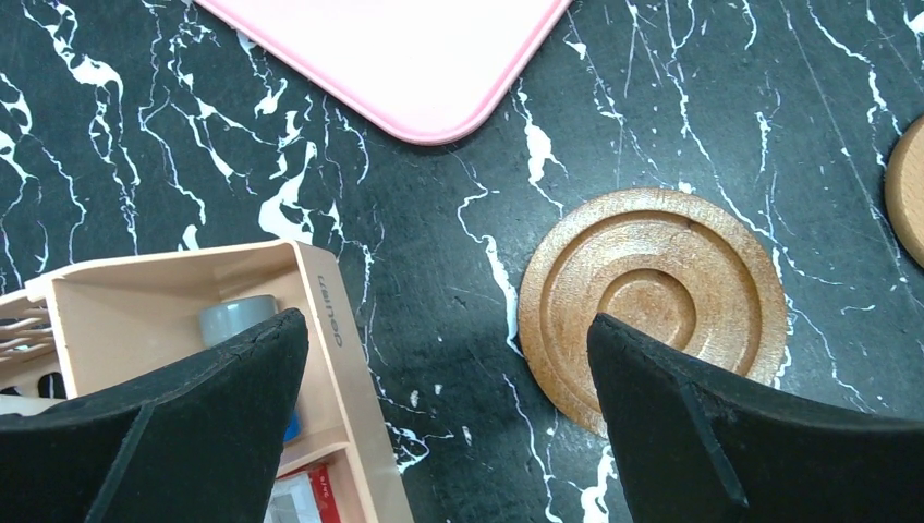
In the left-right direction, the ringed brown wooden coaster seen at (649, 258) is displaced from the claw by 8.6 centimeters to the right.
The along-axis distance from the fingertips to the ringed brown wooden coaster seen at (649, 258) works out to 4.9 centimeters.
